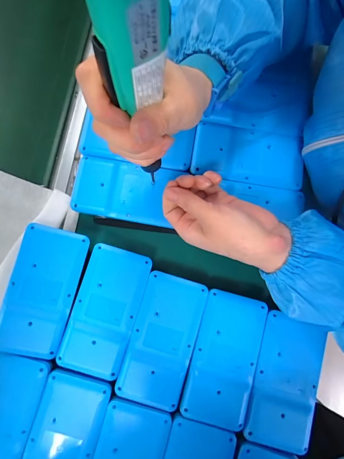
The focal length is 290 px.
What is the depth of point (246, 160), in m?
0.337
